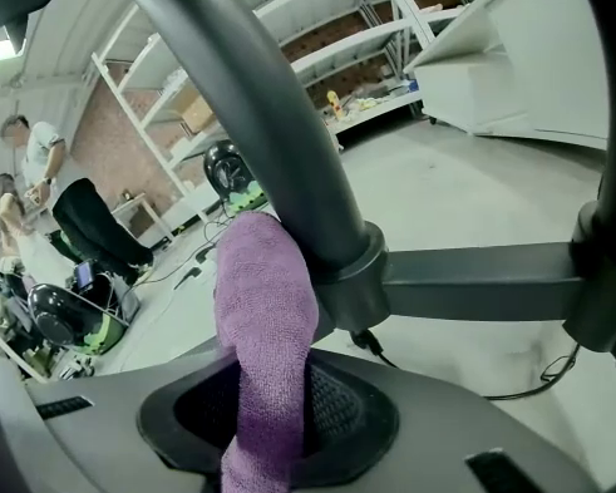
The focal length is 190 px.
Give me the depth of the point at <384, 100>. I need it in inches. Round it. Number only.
40
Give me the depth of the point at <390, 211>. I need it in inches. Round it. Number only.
17
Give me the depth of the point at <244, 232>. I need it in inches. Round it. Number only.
4
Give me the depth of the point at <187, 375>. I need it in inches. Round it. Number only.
2
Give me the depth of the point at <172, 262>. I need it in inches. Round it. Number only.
41
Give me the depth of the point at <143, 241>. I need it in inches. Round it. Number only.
100
